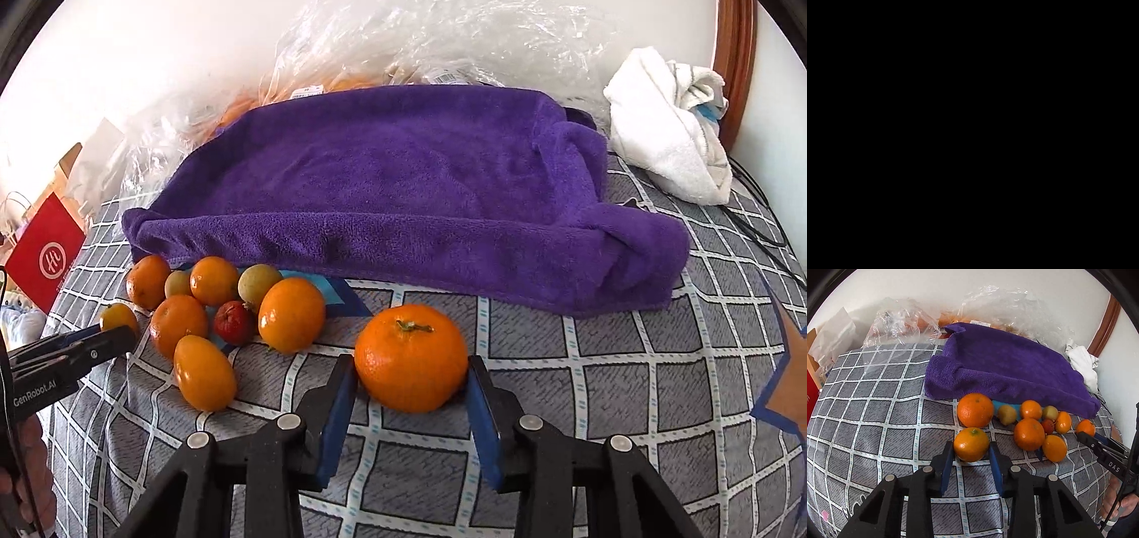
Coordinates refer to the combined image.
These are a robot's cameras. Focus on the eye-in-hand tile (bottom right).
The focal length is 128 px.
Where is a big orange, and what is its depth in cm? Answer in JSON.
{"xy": [975, 409], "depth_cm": 13.0}
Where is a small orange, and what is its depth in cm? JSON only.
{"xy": [971, 444], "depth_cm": 10.3}
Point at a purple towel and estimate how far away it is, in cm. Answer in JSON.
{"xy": [1006, 368], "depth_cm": 22.1}
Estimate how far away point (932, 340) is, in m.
0.199
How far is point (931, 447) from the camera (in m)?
0.120
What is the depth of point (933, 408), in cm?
14.6
